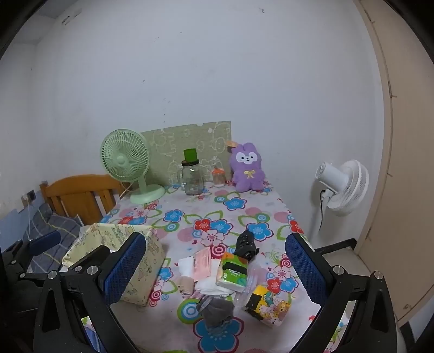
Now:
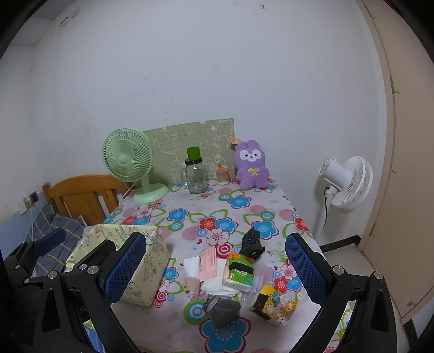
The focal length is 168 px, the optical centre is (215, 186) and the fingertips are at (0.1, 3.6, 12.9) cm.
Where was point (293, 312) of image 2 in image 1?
[286, 313]
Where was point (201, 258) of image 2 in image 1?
[195, 259]
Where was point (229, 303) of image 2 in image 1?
[222, 302]
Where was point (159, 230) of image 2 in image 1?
[154, 230]
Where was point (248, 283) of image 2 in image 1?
[241, 283]
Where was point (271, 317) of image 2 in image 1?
[264, 317]
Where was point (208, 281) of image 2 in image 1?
[202, 281]
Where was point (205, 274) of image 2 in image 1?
[199, 274]
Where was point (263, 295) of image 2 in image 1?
[256, 295]
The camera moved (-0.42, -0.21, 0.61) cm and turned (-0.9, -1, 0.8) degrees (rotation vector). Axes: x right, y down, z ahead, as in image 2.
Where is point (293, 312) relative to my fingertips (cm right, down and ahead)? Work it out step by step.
Same point in image 1: (286, 313)
Lens distortion: too large to triangulate
Depth by eye ~ 19.0 cm
Right of the camera ~ 12.5 cm
Down from the camera ~ 20.3 cm
From the fingertips = (right, down, depth) - fingertips = (12.5, 20.3, 19.0) - (0.1, 3.6, 12.9) = (12.4, 16.7, 6.1) cm
Between the fingers? no
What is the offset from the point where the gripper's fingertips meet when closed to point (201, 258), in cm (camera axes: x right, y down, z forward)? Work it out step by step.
Same point in image 1: (195, 259)
Lens distortion: small
With the camera's turn undone = (195, 259) rotated by (0.9, 1, -0.8) degrees = (199, 256)
Parallax in x = 199 - 201 = -2 px, too small to triangulate
Depth by eye ~ 35.1 cm
Right of the camera ~ -3.2 cm
Down from the camera ~ 16.4 cm
From the fingertips = (right, down, depth) - fingertips = (-3.2, 16.4, 35.1) - (0.1, 3.6, 12.9) = (-3.3, 12.8, 22.2) cm
Between the fingers? no
